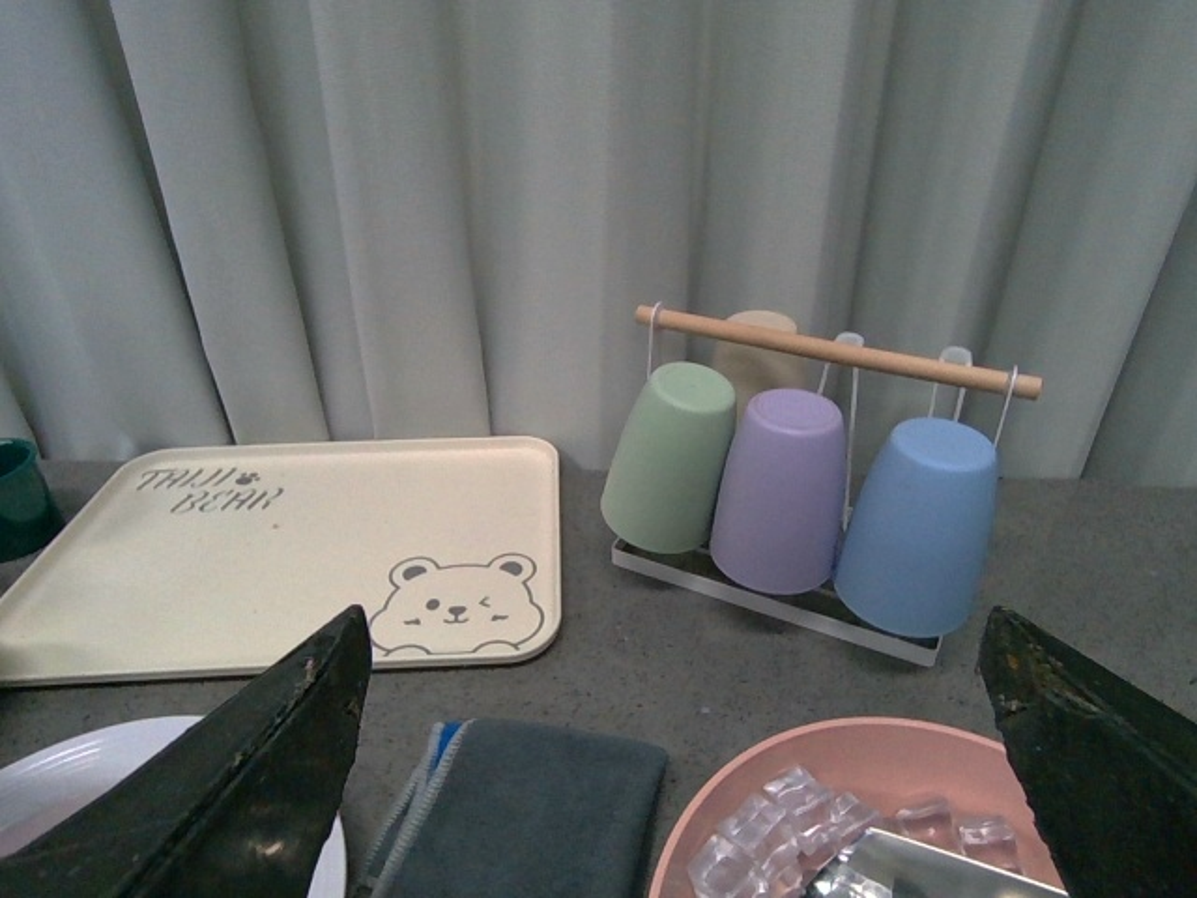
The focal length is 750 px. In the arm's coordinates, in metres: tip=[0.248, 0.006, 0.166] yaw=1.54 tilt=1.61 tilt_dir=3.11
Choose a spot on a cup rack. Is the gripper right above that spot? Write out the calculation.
Cup rack: pixel (816, 608)
Where the gripper would land: below the picture
Gap right in the picture ≈ 0.126 m
Gap up in the picture ≈ 0.303 m
Picture right, in the arm's axes = (cos(yaw), sin(yaw)) = (cos(1.54), sin(1.54)) = (0.031, 1.000)
Picture up, in the arm's axes = (-sin(yaw), cos(yaw)) = (-1.000, 0.031)
Move = gap right × picture right + gap up × picture up = 0.126 × (0.031, 1.000) + 0.303 × (-1.000, 0.031) = (-0.299, 0.135) m
New position = tip + move = (0.248, 0.006) + (-0.299, 0.135) = (-0.051, 0.141) m
Length of the move = √((-0.299)² + 0.135²) = 0.328 m
Lined up (within 0.02 m)? 0.328 ≥ 0.02, so no
